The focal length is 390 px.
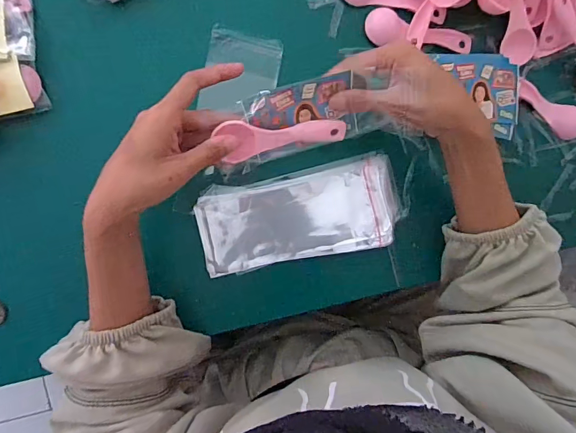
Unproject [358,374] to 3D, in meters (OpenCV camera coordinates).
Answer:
(0.063, 0.140, 0.343)

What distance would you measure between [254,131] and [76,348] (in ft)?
0.732

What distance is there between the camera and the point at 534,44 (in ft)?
1.287

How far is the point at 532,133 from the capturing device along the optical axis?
1.339 feet

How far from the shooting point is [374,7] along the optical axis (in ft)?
1.272

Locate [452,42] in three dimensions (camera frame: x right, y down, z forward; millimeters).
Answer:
(172, -182, 402)

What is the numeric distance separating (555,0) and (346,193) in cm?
28.0

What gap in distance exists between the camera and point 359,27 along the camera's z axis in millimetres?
390

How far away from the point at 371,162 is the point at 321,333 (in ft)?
0.771

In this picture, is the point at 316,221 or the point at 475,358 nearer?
the point at 475,358

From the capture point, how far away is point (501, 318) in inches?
13.78

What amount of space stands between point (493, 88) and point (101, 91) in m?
0.386

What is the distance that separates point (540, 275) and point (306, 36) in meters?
0.313

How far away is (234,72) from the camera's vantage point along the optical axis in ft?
0.982

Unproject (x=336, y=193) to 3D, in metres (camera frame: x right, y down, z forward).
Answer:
(0.050, -0.024, 0.398)

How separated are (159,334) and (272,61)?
0.905ft

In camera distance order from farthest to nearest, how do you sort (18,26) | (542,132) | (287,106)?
(542,132) > (18,26) > (287,106)

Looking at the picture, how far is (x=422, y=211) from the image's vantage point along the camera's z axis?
0.401 meters

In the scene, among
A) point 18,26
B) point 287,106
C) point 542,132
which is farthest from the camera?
point 542,132

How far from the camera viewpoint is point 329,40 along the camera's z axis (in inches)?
15.42

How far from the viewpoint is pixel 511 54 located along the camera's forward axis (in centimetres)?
39.7

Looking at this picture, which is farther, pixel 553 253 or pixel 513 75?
pixel 513 75
